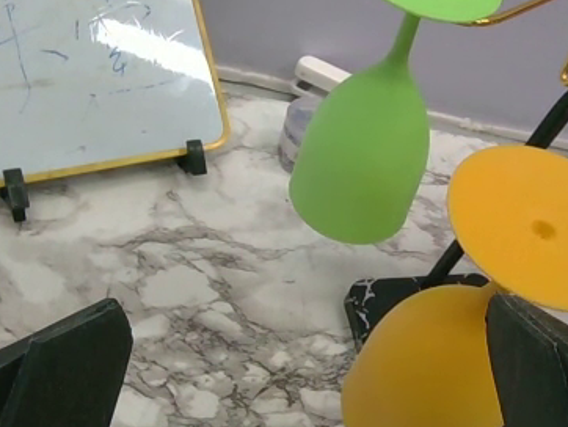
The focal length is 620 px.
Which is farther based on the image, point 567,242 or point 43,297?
point 43,297

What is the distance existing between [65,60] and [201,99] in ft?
0.380

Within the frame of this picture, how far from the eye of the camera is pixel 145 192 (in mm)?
548

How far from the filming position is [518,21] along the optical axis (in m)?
0.641

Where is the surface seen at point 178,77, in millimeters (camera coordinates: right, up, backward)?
(-93, 120, -558)

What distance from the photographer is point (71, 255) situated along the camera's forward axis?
0.491 metres

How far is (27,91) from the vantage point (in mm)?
503

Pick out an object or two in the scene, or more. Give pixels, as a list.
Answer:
- orange glass (433,374)

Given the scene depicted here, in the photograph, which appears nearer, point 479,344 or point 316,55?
point 479,344

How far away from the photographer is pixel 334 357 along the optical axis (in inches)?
18.97

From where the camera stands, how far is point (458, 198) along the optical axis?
214mm

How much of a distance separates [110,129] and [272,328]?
21.3 centimetres

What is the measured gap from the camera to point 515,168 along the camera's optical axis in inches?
8.94

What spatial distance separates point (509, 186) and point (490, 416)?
0.378 ft

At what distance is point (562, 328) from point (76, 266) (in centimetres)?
43.1

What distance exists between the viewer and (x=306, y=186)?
0.387 meters

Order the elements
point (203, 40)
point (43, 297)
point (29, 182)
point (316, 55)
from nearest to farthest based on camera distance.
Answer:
point (43, 297) < point (29, 182) < point (203, 40) < point (316, 55)

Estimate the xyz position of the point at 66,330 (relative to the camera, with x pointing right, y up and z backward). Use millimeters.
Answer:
(-41, -22, -119)
